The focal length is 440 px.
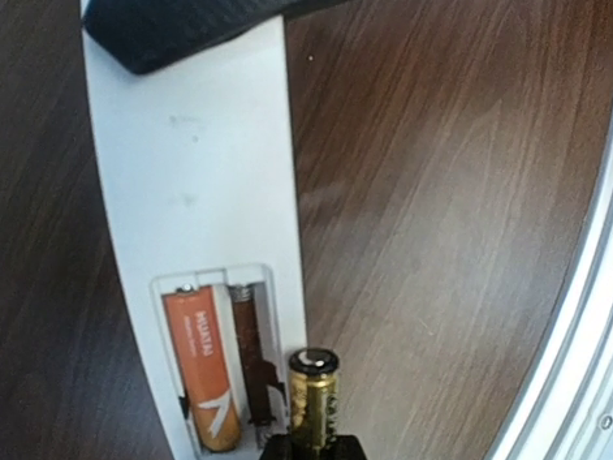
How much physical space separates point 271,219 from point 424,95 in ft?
0.619

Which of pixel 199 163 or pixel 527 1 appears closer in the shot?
pixel 199 163

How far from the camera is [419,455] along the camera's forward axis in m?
0.228

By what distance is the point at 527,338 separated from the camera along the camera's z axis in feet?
0.768

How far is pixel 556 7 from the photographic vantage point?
0.245m

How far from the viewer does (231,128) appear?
7.2 centimetres

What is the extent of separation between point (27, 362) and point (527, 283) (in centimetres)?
30.2

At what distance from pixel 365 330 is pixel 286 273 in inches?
6.18

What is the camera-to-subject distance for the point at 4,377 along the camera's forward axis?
0.713 ft

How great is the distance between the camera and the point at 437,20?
23.8 centimetres

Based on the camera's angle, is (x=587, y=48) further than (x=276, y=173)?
Yes

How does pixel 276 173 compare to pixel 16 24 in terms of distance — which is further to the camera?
pixel 16 24

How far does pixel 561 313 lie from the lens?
236 millimetres

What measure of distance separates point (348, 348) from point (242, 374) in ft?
0.476

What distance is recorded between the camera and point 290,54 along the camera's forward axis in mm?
232

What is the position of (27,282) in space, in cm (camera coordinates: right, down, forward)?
(-16.3, 3.1, 22.0)

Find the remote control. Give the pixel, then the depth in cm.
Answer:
(193,160), 7.3 cm

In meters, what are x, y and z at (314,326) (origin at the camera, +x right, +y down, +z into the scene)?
(0.004, 0.051, 0.228)
